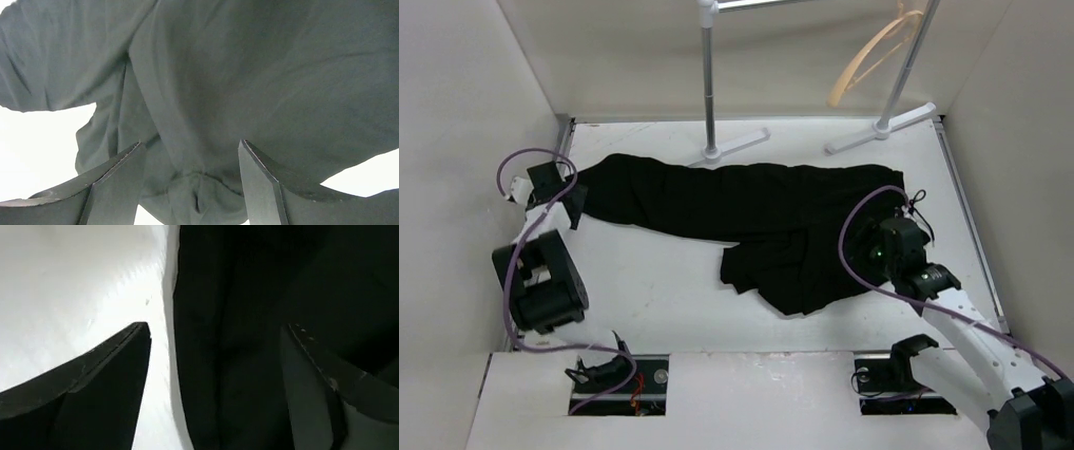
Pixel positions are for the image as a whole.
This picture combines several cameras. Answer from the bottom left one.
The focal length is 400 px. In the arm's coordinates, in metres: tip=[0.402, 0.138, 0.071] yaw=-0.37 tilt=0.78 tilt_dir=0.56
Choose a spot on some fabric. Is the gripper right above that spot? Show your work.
Fabric: pixel (294, 272)
Spot straight below the gripper: (161, 289)
Gap right in the image ≈ 0.077 m
Gap up in the image ≈ 0.000 m
Image right, in the arm's axes = (cos(yaw), sin(yaw)) = (cos(-0.37), sin(-0.37)) = (0.932, -0.362)
Image up, in the arm's axes = (-sin(yaw), cos(yaw)) = (0.362, 0.932)
Move = gap right * image right + gap up * image up = 0.077 * (0.932, -0.362) + 0.000 * (0.362, 0.932) = (0.072, -0.028) m
New position = tip + move = (0.402, 0.138) + (0.072, -0.028) = (0.474, 0.110) m
Distance to move = sqrt(0.072^2 + (-0.028)^2) = 0.077 m
Lined up (within 0.02 m)? 0.077 >= 0.02, so no
